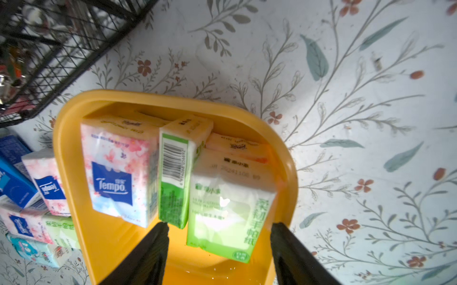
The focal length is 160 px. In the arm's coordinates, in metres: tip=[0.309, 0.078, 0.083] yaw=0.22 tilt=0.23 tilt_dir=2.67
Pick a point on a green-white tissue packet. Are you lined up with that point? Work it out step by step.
Green-white tissue packet: pixel (232, 182)
Where the gripper would land: (225, 214)
Offset right in the picture: about 0.003 m
Offset up in the picture: about 0.024 m
Picture right, in the arm's axes = (cos(yaw), sin(yaw)) = (cos(0.22), sin(0.22)) = (0.976, 0.218)
Picture up, in the arm's axes = (-sin(yaw), cos(yaw)) = (-0.218, 0.976)
Move = offset right * picture right + offset up * picture up = 0.003 * (0.976, 0.218) + 0.024 * (-0.218, 0.976) = (-0.002, 0.024) m
New position = tip + move = (0.309, 0.078) + (-0.002, 0.024) = (0.307, 0.102) m
Distance to move = sqrt((-0.002)^2 + 0.024^2) = 0.024 m
Lined up (within 0.02 m)? 0.024 >= 0.02, so no
